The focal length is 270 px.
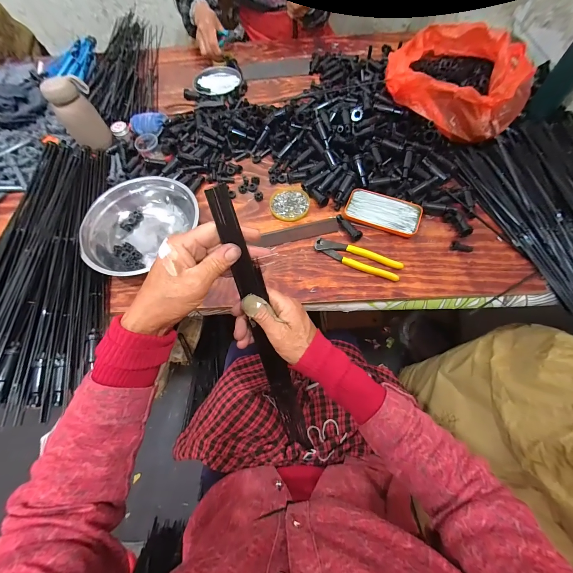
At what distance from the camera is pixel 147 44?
93.9 centimetres

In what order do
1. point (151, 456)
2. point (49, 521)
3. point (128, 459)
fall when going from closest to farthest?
point (49, 521), point (128, 459), point (151, 456)

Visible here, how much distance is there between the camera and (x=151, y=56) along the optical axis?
2.874 feet

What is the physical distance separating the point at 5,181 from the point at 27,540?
75.6 centimetres

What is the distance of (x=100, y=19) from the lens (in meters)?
1.454

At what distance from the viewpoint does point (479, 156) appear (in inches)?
23.33

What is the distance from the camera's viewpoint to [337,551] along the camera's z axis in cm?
22.2

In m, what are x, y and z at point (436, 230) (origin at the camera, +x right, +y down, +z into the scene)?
(0.303, -0.114, 0.543)

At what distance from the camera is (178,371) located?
1163 mm

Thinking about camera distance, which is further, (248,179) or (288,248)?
(248,179)

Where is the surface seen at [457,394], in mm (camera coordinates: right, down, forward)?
(464, 294, 730)

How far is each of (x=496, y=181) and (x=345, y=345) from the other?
48.4cm

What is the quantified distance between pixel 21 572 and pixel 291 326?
0.281m

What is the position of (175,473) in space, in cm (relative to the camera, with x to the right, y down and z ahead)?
(-42.0, 70.8, 101.7)

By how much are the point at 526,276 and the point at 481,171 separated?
0.810ft

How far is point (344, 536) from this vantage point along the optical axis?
0.808 ft

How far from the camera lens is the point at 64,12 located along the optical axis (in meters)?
1.429

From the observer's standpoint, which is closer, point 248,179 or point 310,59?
point 248,179

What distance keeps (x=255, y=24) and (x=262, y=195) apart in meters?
0.975

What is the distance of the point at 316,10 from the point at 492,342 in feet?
3.908

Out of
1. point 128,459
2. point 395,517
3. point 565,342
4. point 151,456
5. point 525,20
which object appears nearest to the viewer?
point 128,459

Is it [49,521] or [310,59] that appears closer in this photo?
[49,521]

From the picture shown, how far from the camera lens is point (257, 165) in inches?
25.19
